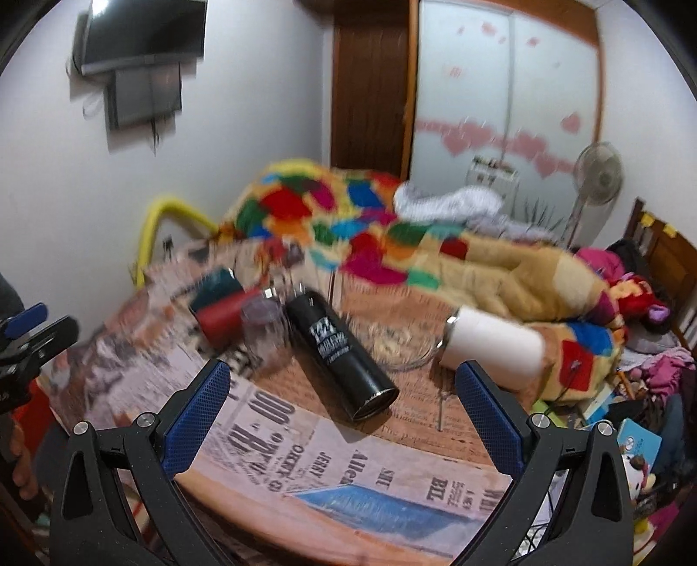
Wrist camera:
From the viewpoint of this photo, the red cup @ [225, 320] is 14 inches away.
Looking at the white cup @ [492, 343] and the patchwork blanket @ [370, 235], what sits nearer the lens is the white cup.
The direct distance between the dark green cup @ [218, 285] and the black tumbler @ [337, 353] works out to 9 inches.
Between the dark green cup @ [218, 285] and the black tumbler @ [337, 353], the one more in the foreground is the black tumbler.
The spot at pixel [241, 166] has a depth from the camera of 66 inches.
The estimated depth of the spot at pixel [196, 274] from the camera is 28 inches.
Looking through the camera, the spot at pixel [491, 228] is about 28 inches away.
